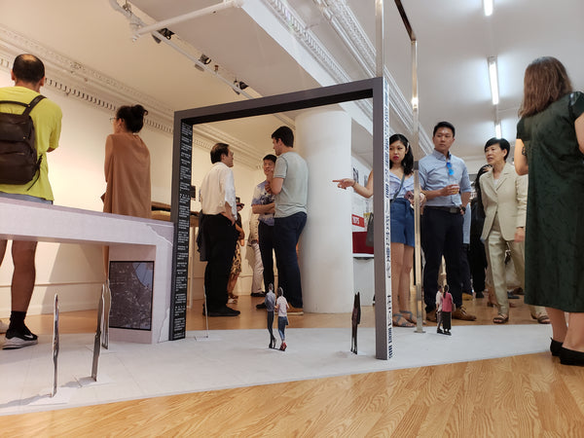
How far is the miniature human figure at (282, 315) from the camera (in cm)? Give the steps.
Edge pixels: (281, 287), (282, 351)
Real size ~ 28.6 cm
Size in pixels = sqrt((282 - 281)**2 + (351 - 287)**2) = 64 px
Focal length ~ 430 px
Distance = focal length * real size / size in pixels = 430 * 28.6 / 64 = 192.2 cm
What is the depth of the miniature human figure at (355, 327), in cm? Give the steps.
Edge pixels: (357, 292), (355, 354)
Real size ~ 27.4 cm
Size in pixels = sqrt((357 - 355)**2 + (354 - 292)**2) = 62 px
Distance = focal length * real size / size in pixels = 430 * 27.4 / 62 = 190.0 cm
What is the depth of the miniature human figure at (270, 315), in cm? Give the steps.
Edge pixels: (270, 283), (270, 348)
Real size ~ 29.4 cm
Size in pixels = 348 - 283 = 65 px
Distance = focal length * real size / size in pixels = 430 * 29.4 / 65 = 194.5 cm
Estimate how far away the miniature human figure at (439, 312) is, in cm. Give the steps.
Edge pixels: (439, 285), (438, 332)
Real size ~ 28.1 cm
Size in pixels = sqrt((439 - 438)**2 + (332 - 285)**2) = 47 px
Distance = focal length * real size / size in pixels = 430 * 28.1 / 47 = 257.1 cm
